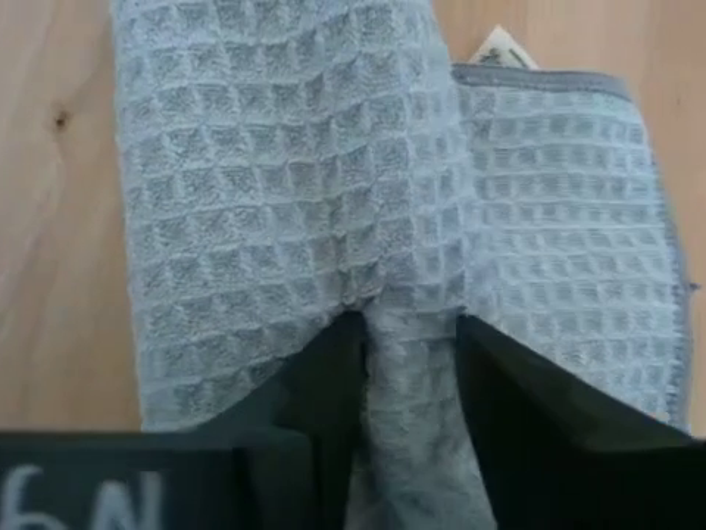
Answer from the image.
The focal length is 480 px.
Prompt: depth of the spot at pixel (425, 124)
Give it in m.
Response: The depth is 0.103 metres.

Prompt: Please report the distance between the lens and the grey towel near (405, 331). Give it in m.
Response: 0.103 metres or so.

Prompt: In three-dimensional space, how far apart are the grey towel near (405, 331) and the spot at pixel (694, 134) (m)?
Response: 0.129 metres or so.

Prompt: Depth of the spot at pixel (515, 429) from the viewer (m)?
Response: The depth is 0.070 metres.

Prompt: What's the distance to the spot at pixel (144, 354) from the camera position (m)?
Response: Estimated at 0.097 metres.

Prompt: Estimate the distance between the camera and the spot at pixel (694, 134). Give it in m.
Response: I'd estimate 0.155 metres.

